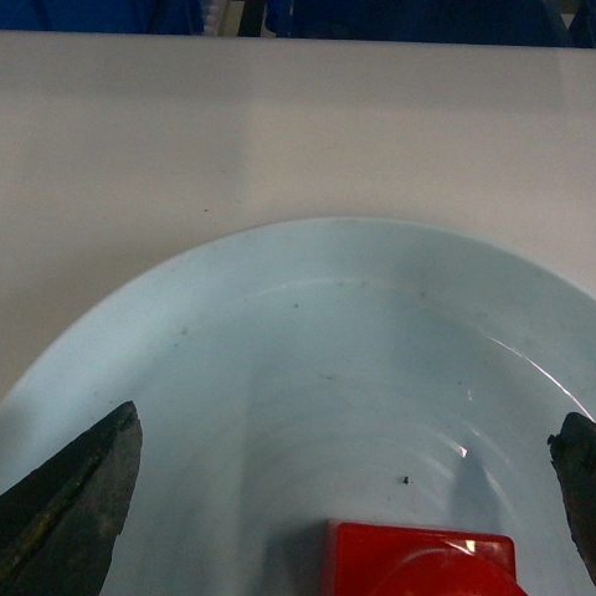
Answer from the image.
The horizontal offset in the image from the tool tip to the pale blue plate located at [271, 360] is 1.8 cm to the left.
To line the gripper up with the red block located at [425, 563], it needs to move 1.5 cm to the right.
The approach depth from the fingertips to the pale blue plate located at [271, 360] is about 3.4 cm.
